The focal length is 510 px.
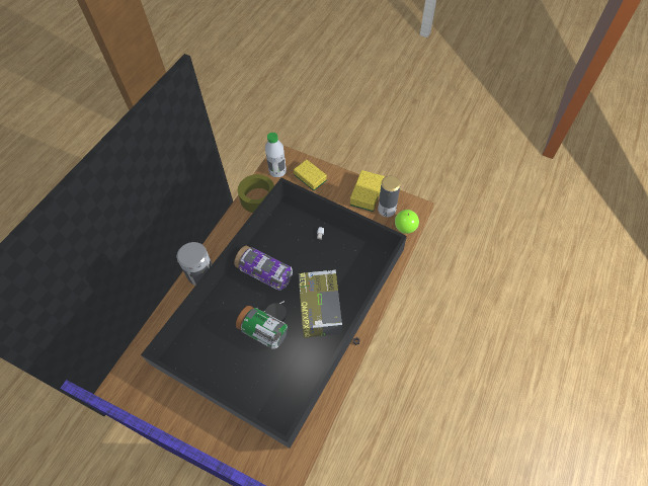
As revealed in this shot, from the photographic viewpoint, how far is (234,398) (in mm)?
1226

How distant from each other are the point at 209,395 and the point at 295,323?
0.909 feet

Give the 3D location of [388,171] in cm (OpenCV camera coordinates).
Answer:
(30.7, -34.0, 241.7)

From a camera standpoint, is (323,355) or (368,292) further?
(368,292)

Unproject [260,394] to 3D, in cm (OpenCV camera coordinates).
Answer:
(-15.0, 36.1, 122.9)

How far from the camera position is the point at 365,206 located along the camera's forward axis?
1485 millimetres

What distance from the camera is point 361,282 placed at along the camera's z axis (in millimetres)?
1375

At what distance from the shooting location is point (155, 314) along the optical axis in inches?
52.96

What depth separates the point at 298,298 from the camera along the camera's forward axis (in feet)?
4.448

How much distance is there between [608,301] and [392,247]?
3.889 ft

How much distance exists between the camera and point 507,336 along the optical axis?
77.97 inches

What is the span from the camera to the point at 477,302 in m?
2.060

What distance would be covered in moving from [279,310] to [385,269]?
290mm

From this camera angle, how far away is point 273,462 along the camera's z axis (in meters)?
1.153

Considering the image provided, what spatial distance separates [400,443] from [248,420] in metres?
0.838

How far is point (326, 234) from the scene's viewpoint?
4.778 ft

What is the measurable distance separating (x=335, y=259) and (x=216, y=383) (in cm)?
44.4

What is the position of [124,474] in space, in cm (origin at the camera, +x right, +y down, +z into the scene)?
(-67.3, 78.1, 176.8)

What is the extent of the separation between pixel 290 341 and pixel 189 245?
353 mm
